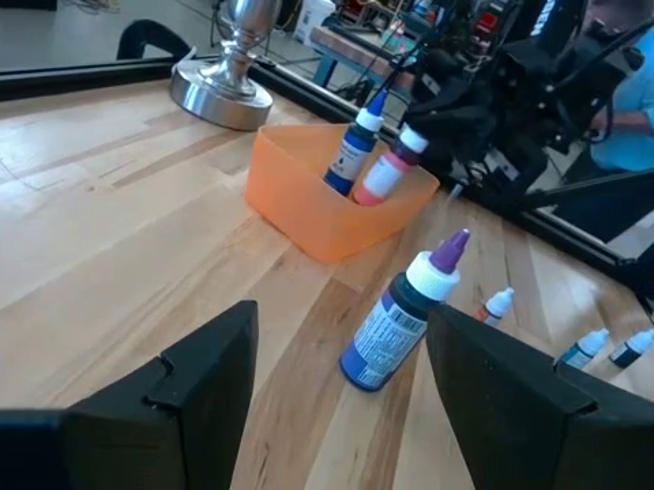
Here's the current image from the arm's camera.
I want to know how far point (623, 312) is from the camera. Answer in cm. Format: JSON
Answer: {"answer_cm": 62.3}
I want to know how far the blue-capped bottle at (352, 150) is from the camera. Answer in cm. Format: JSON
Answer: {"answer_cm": 47.1}
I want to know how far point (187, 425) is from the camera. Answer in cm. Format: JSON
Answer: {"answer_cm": 5.8}
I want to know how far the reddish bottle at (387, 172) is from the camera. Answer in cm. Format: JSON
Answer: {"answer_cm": 45.9}
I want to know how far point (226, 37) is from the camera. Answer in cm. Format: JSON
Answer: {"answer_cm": 54.5}
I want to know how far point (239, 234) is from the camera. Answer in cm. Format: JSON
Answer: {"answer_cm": 36.7}
